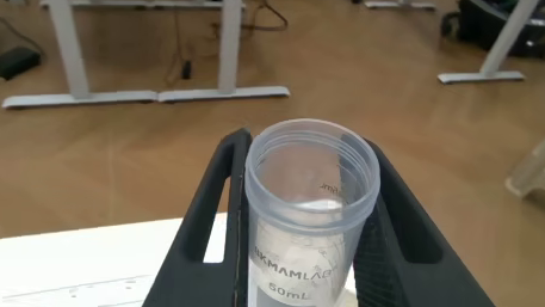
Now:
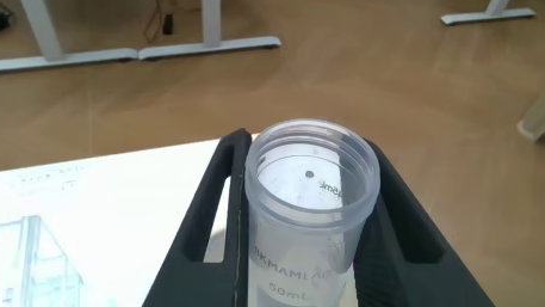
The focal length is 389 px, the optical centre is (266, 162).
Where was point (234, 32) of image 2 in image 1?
[246, 80]
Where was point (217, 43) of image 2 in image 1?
[231, 90]
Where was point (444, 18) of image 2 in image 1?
[440, 77]
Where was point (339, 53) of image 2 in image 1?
[343, 105]
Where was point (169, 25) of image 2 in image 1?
[188, 71]
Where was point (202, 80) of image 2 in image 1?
[215, 124]
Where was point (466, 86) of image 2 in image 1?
[460, 143]
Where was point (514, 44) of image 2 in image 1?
[505, 105]
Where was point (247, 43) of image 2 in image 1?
[258, 92]
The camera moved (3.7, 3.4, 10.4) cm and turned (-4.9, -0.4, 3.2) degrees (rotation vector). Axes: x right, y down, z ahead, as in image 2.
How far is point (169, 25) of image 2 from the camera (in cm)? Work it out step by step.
In image 1: (188, 71)
Lens distortion: small
Without the rotation = (188, 71) rotated by (4.9, 0.4, -3.2) degrees = (183, 40)
Disparity in y = 40 - 25 = 15 px
Pixels from centre = 40 - 162 = -122 px
Depth = (focal length · move down - pixels from centre · move ahead) / disparity = (389 · 3.4 - (-122) · 10.4) / 15 = (1322.6 - (-1268.8)) / 15 = 2591.4 / 15 = 172.8 cm
